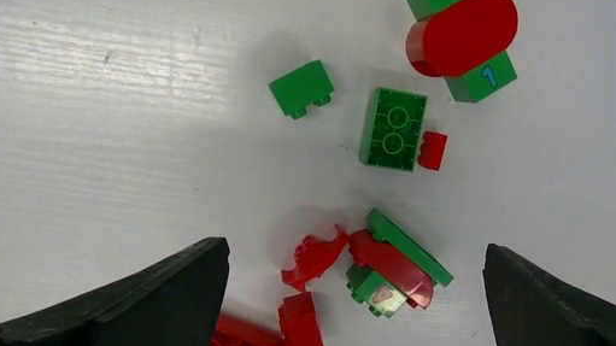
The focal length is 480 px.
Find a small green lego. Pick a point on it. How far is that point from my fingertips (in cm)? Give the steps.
Where the fingertips would meet: pixel (353, 252), depth ≈ 14.9 cm
Small green lego: pixel (304, 87), depth ≈ 26.0 cm
Forward = object depth - fingertip depth = 26.0 - 14.9 = 11.1 cm
Right of the fingertips ≈ -3.1 cm
Down from the fingertips ≈ -7.8 cm
Straight-line distance = √(forward² + right² + down²) = √(11.1² + (-3.1)² + (-7.8)²) = 13.9 cm
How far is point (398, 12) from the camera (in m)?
0.293
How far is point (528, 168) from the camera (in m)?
0.340
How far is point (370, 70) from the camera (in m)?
0.297
